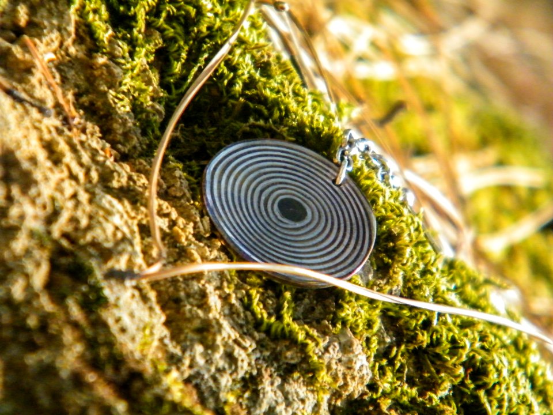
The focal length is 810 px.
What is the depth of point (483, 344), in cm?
13.9
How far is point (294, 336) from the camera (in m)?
0.122
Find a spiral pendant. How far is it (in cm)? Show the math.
Location: (288, 208)
Edge pixels: (208, 165), (367, 253)
Size in pixels = √((367 − 208)² + (253 − 165)²) = 182 px
Actual size ≈ 2.9 cm
Distance from the camera = focal length × actual size / size in pixels = 810 × 2.9 / 182 = 12.9 cm
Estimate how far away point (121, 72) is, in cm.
13.0
